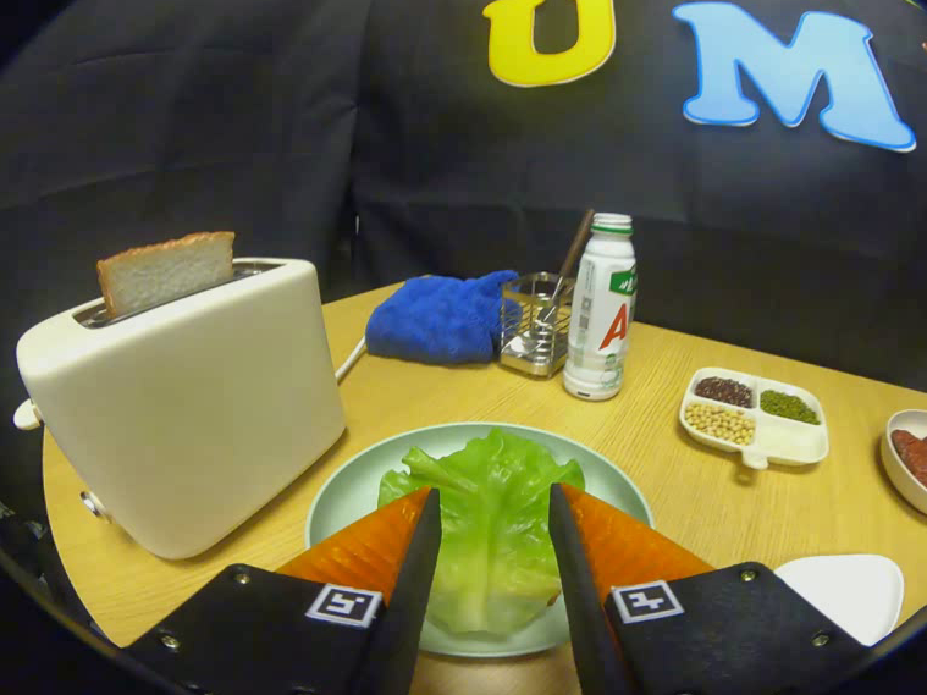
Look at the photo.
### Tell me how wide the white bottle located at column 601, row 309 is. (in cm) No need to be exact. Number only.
6

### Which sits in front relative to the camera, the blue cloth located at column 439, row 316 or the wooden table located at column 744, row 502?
wooden table

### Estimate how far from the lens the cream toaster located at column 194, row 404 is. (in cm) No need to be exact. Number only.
16

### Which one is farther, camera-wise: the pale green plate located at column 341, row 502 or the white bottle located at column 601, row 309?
white bottle

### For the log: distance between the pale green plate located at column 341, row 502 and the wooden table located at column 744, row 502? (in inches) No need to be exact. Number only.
11

